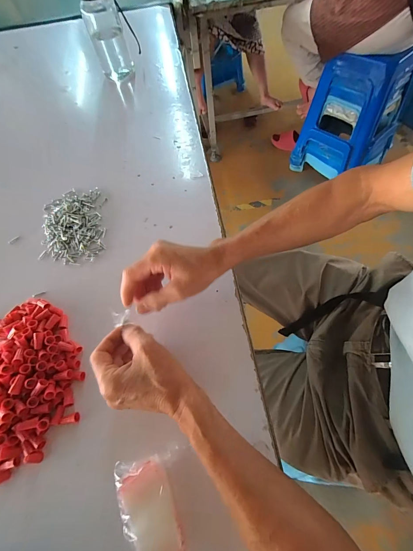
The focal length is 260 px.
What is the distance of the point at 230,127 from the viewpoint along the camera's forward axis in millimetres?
1717

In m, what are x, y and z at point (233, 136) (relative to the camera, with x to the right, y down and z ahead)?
(0.185, -0.941, 1.725)

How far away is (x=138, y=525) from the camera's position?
0.923 feet

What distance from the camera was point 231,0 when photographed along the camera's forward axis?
98.7 cm

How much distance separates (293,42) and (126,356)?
1493 mm

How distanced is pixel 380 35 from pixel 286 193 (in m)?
0.719

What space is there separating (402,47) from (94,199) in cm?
131.9

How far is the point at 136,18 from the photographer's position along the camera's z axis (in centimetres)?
100.2

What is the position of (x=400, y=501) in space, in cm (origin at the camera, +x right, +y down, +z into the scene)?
(26.6, 30.5, 37.2)

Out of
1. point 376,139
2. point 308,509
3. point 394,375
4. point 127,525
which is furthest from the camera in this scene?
point 376,139

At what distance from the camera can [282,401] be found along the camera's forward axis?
0.440 meters

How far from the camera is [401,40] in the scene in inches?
37.39

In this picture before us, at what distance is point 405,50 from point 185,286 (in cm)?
135.7

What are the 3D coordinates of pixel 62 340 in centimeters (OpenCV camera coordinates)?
(-20.6, 9.0, 38.7)

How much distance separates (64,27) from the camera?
3.199ft

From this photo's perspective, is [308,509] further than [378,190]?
No

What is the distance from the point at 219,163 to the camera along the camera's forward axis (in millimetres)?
1662

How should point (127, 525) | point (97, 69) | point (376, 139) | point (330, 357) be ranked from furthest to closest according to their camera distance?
point (376, 139) > point (97, 69) > point (330, 357) > point (127, 525)

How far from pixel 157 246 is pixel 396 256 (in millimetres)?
400

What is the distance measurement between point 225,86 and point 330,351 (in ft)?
7.133

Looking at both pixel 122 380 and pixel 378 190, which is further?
pixel 378 190

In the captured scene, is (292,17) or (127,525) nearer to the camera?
(127,525)

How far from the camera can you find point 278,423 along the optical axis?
42.5cm
